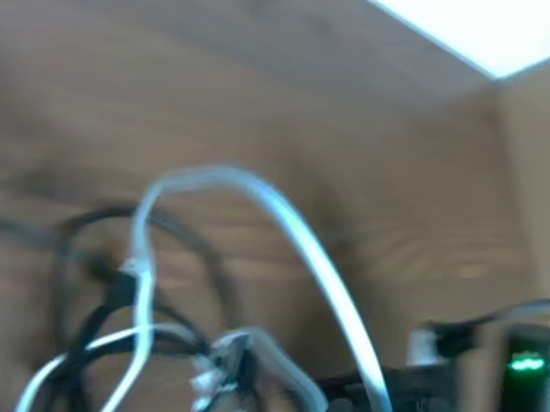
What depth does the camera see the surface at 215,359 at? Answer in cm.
40.4
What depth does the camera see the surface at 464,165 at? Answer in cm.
76.2
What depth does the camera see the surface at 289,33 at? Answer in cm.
55.8
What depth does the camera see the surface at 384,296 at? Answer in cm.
55.6
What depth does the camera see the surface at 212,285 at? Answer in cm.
42.0
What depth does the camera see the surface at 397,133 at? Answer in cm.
65.6
